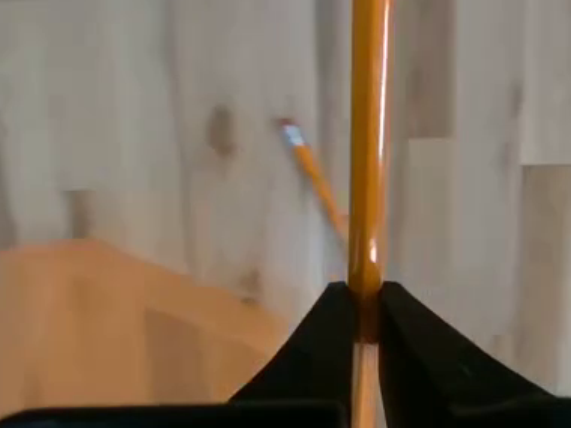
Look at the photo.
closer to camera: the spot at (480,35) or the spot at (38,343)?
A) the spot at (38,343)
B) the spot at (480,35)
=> B) the spot at (480,35)
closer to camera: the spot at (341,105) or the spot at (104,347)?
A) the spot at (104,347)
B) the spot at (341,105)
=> B) the spot at (341,105)
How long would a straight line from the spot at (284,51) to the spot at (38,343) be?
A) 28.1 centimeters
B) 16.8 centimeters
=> A) 28.1 centimeters
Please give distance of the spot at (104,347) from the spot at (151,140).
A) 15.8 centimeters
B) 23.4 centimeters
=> A) 15.8 centimeters
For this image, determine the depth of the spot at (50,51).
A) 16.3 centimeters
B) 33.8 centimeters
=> B) 33.8 centimeters
